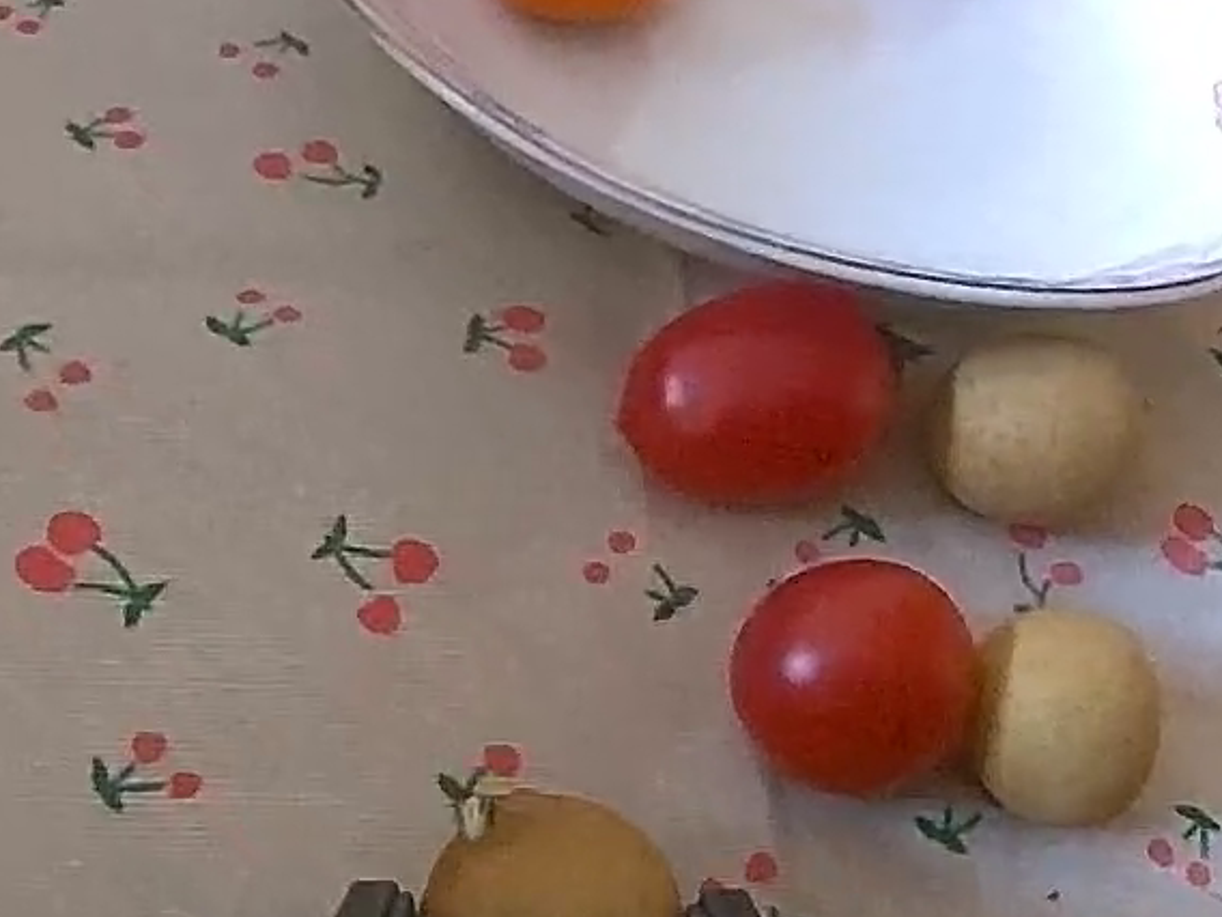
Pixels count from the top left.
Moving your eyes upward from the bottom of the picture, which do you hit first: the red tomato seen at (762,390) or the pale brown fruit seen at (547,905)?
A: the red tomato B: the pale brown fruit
B
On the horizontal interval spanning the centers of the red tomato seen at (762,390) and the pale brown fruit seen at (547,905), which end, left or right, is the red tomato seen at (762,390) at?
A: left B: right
B
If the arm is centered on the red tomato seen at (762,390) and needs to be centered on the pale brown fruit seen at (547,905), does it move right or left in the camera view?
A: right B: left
B
